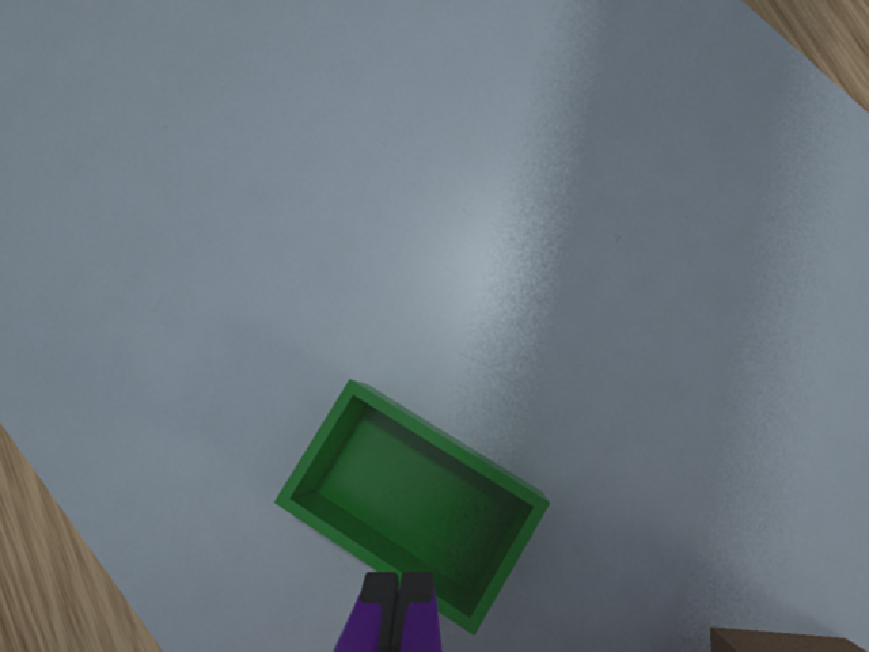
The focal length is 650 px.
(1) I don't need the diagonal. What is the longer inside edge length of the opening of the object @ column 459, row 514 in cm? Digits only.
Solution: 6.6
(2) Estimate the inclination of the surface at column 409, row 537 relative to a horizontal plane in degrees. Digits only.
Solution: 0
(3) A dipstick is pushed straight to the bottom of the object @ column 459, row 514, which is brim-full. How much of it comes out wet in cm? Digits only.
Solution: 2.8
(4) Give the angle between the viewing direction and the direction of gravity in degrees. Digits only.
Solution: 10
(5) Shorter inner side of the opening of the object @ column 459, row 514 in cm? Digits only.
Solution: 3.8
